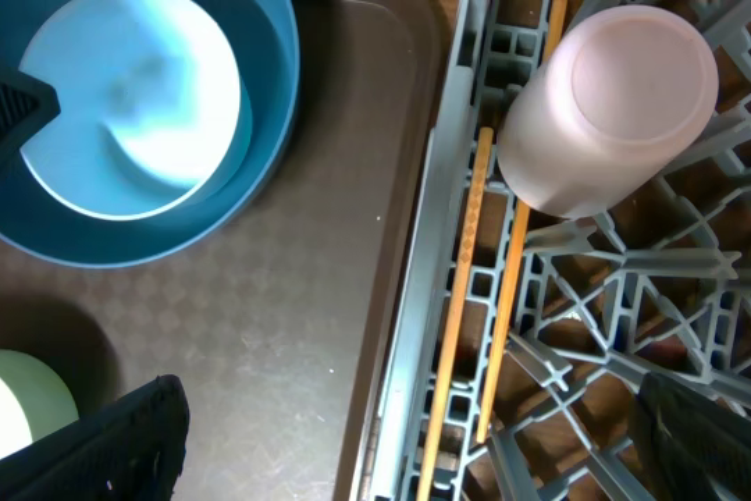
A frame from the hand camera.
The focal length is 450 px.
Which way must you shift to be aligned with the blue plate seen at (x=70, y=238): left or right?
left
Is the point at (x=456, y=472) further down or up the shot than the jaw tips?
down
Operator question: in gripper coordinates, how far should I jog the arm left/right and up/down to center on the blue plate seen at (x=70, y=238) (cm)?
left 17.9 centimeters, down 2.4 centimeters
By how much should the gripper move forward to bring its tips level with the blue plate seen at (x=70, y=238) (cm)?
around 14.7 centimeters
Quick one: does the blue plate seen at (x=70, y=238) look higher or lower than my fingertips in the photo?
higher
